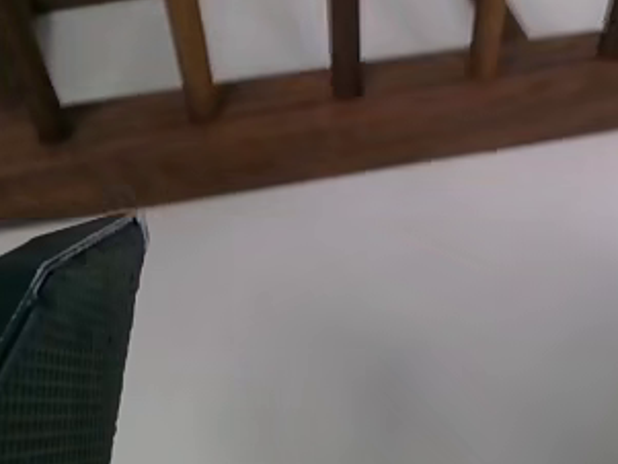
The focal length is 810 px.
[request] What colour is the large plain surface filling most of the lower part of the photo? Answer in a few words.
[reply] White or pale grey
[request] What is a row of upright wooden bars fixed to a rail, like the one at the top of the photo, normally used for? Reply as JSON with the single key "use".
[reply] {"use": "forming a barrier or an open support"}
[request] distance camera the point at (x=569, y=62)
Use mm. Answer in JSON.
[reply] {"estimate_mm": 205}
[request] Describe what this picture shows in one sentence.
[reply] A brown wooden rail with upright bars runs across the top of a plain pale surface, and a dark, finely gridded object juts in from the lower left.
